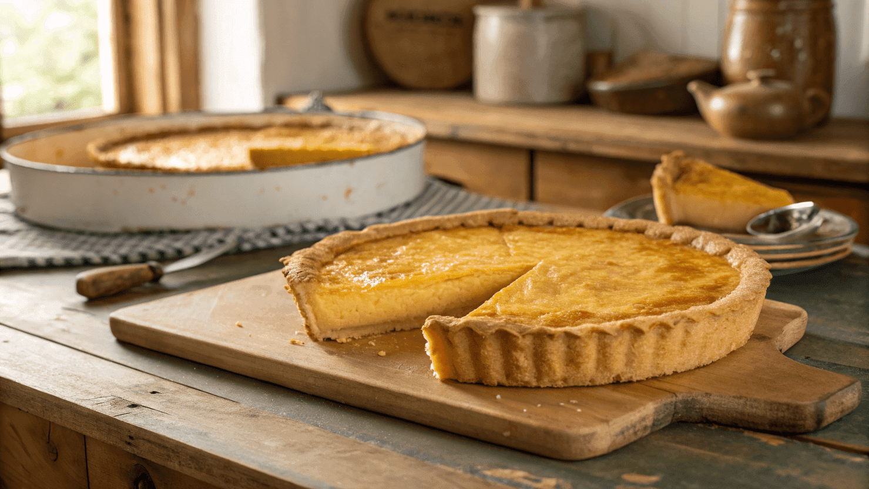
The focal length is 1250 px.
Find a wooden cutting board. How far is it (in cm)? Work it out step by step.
Position in the image: (490, 412)
Edges: (114, 334), (855, 407)
Size in the image = √((855 − 114)² + (407 − 334)²) = 745 px
Real size ≈ 37.6 cm
Depth = focal length × real size / size in the image = 1250 × 37.6 / 745 = 63.1 cm
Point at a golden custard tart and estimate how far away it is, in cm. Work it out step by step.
Position in the image: (535, 292)
Edges: (288, 282), (761, 303)
Size in the image = √((761 − 288)² + (303 − 282)²) = 473 px
Real size ≈ 26.6 cm
Depth = focal length × real size / size in the image = 1250 × 26.6 / 473 = 70.3 cm
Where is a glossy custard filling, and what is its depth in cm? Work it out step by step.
Position in the image: (522, 274)
Edges: (321, 278), (738, 274)
Size in the image = √((738 − 321)² + (278 − 274)²) = 417 px
Real size ≈ 24.2 cm
Depth = focal length × real size / size in the image = 1250 × 24.2 / 417 = 72.5 cm
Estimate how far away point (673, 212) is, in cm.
84.2
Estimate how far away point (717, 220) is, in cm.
84.3
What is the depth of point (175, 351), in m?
0.71
